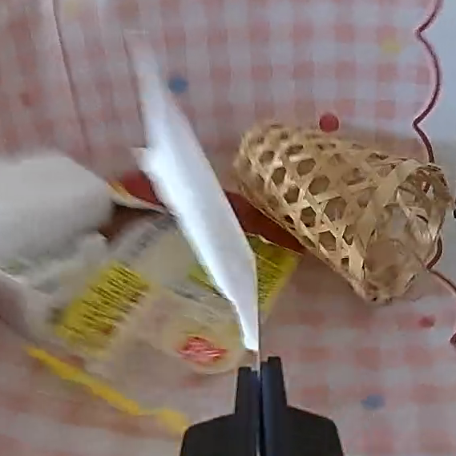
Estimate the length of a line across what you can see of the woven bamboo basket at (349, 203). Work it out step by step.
Physical size ~ 7.5 cm
Edge pixels: (300, 243), (382, 148)
Size in pixels = sqrt((382 - 300)**2 + (243 - 148)**2) = 125 px
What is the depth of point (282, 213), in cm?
31.0
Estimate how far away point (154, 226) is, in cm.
30.9
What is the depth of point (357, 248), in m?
0.26
